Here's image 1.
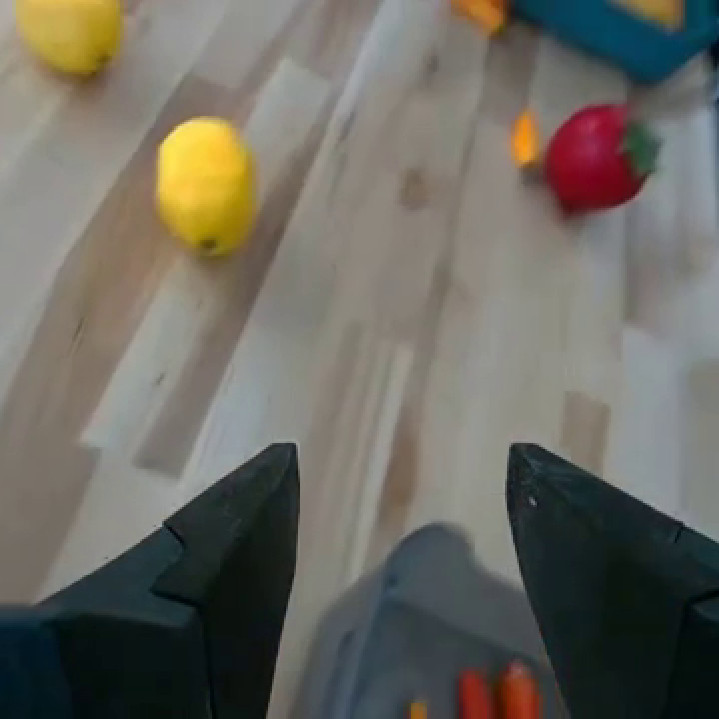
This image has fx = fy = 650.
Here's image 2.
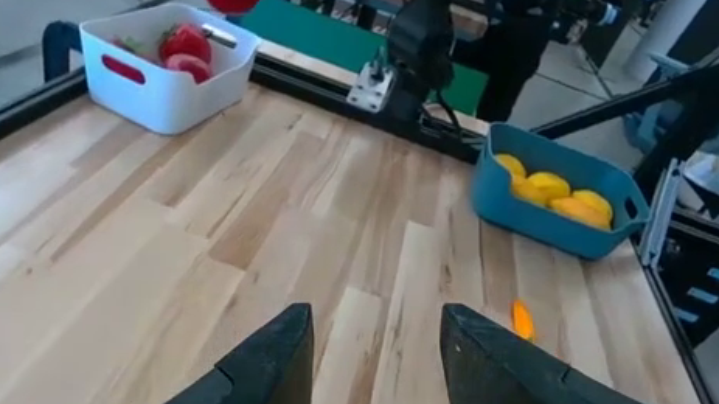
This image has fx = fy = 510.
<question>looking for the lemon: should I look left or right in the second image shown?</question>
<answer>right</answer>
